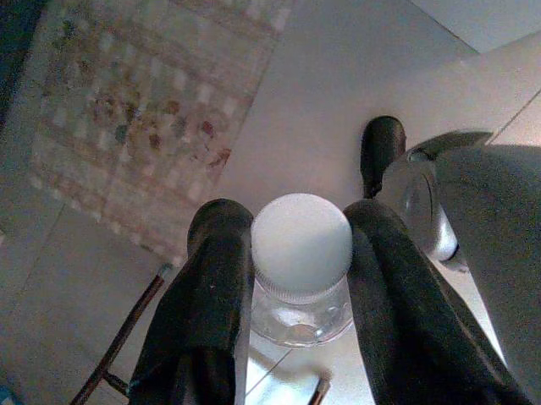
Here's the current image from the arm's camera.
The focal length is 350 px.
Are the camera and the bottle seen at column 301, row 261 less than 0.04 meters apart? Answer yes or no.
No.

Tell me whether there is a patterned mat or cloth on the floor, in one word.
Yes

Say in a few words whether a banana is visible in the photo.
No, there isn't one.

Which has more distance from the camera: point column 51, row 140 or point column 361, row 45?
point column 51, row 140

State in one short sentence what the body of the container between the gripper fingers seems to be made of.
It seems to be made of clear plastic or glass.

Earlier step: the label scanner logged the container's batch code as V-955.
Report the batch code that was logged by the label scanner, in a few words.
Batch code V-955

